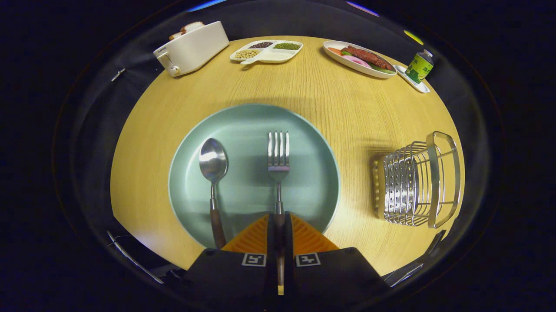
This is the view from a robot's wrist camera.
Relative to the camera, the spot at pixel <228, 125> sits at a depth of 17.4 cm.
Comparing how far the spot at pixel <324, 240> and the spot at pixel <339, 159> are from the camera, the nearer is the spot at pixel <324, 240>.
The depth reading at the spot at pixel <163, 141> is 19.0 cm.
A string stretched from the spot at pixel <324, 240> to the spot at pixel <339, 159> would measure 11.4 cm.
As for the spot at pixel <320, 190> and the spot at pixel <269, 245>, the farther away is the spot at pixel <320, 190>.
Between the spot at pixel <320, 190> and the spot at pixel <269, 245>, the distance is 8.7 cm.
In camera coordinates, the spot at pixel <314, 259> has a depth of 6.1 cm.
